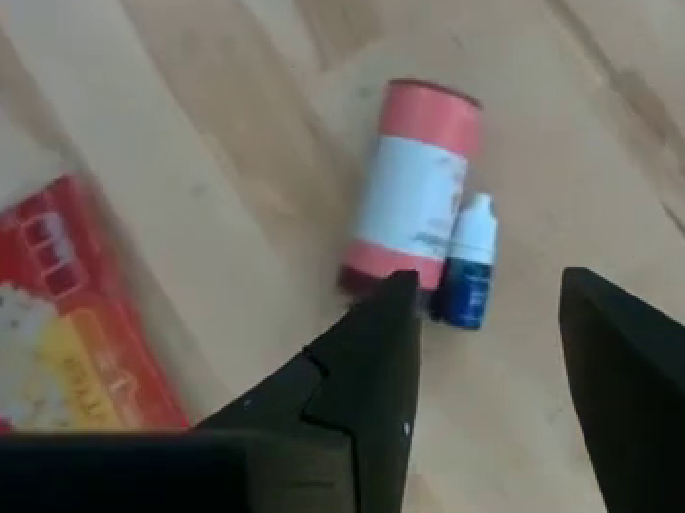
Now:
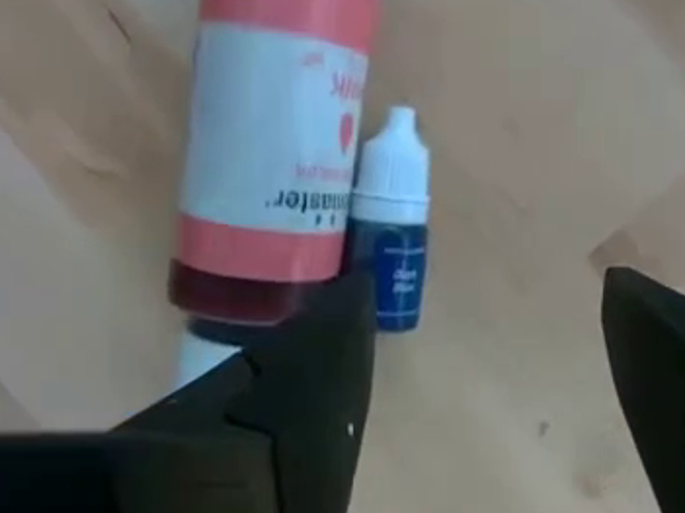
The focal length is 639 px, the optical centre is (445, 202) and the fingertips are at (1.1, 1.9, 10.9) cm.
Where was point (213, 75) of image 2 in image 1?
[386, 163]
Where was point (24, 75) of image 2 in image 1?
[249, 152]
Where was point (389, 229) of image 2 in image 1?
[469, 264]
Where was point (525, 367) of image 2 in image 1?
[546, 368]
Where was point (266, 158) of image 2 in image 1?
[411, 212]
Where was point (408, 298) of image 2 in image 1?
[477, 309]
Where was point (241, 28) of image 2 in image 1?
[404, 140]
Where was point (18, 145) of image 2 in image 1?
[237, 193]
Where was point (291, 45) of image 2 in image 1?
[432, 152]
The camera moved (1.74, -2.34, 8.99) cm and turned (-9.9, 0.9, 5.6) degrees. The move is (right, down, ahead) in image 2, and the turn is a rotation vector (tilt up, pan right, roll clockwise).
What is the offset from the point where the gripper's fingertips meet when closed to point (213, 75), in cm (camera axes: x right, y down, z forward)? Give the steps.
In image 1: (386, 163)
Lens distortion: small
Without the rotation = (386, 163) rotated by (9.9, -0.9, -5.6) degrees = (365, 57)
Parallax in x = 365 - 213 = 152 px
Pixels from centre = 365 - 445 = -80 px
Depth = (focal length * move right - pixels from centre * move ahead) / parallax = (639 * 1.74 - (-80) * 8.99) / 152 = (1111.86 - (-719.2)) / 152 = 1831.06 / 152 = 12.0 cm
Right of the camera = (x - centre x) * depth / focal length = (213 - 445) * 12.0 / 639 = -4.4 cm
Down from the camera = (y - centre y) * depth / focal length = (75 - 202) * 12.0 / 639 = -2.4 cm
Offset = (right, down, depth) - fingertips = (-4.4, -2.4, 12.0) - (1.1, 1.9, 10.9) = (-5.5, -4.3, 1.1) cm
Between the fingers? no
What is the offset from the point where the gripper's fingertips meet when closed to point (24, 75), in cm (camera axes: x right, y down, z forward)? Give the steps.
In image 1: (249, 152)
Lens distortion: small
Without the rotation = (249, 152) rotated by (9.9, -0.9, -5.6) degrees = (223, 59)
Parallax in x = 223 - 24 = 199 px
Pixels from centre = 223 - 445 = -222 px
Depth = (focal length * move right - pixels from centre * move ahead) / parallax = (639 * 1.74 - (-222) * 8.99) / 199 = (1111.86 - (-1995.78)) / 199 = 3107.64 / 199 = 15.6 cm
Right of the camera ≈ -10.4 cm
Down from the camera ≈ -3.2 cm
Offset = (right, down, depth) - fingertips = (-10.4, -3.2, 15.6) - (1.1, 1.9, 10.9) = (-11.5, -5.1, 4.7) cm
Between the fingers? no
